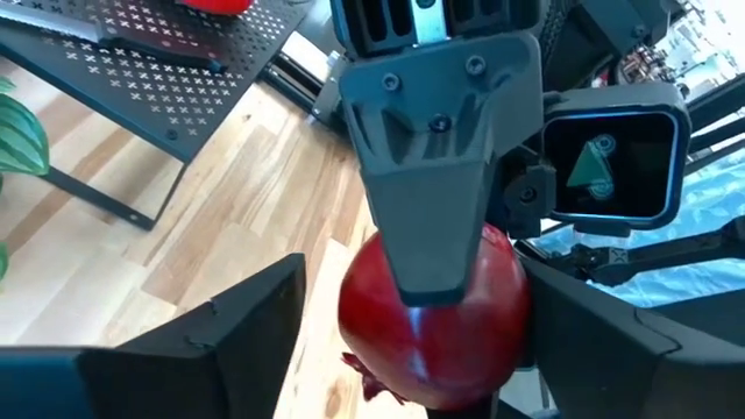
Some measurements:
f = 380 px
Q1. If you stood in front of the camera looking at it, would the green leaf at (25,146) be on your left?
A1. No

Q2. Is a left pan the correct fix for the green leaf being off-centre?
A2. Yes

Q3. Should the photographer's focus distance for the pomegranate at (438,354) be set nearer or farther compared with that for the green leaf?
A3. Nearer

Q4. Measuring distance in pixels from the image's bottom edge, which of the pomegranate or the green leaf is closer?
A4. The pomegranate

Q5. If the items were numbered upward starting from the bottom of the picture, which of the green leaf or the pomegranate gets the larger number?
A5. The green leaf

